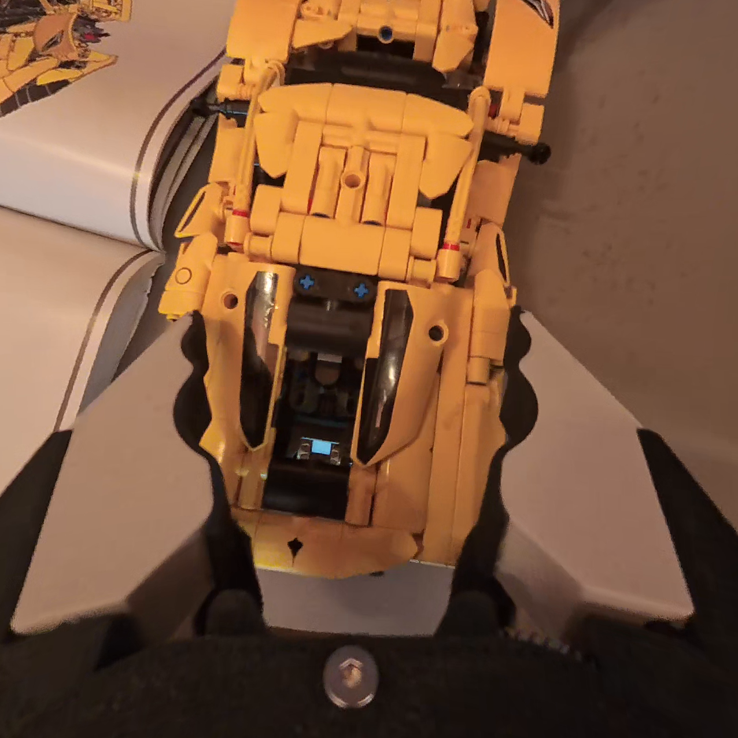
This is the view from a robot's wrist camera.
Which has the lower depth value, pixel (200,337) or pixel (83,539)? Pixel (83,539) is closer to the camera.
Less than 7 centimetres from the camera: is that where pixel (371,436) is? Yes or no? no
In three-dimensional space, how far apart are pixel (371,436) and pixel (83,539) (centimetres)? It comes to 8 centimetres.
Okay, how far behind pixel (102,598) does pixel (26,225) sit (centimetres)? Estimated 13 centimetres.
